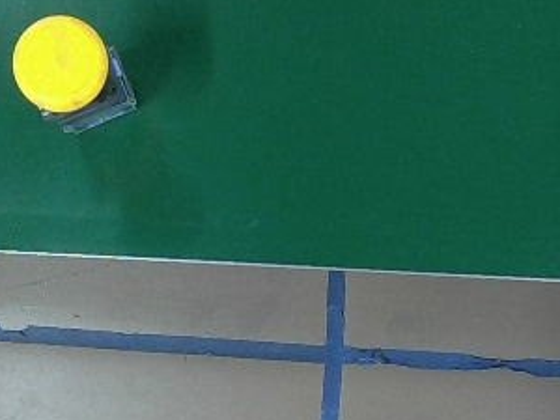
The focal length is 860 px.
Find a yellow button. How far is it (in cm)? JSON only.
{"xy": [58, 58], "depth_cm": 36.2}
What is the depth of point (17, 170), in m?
0.417
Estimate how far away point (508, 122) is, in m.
0.404
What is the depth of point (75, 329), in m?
0.489
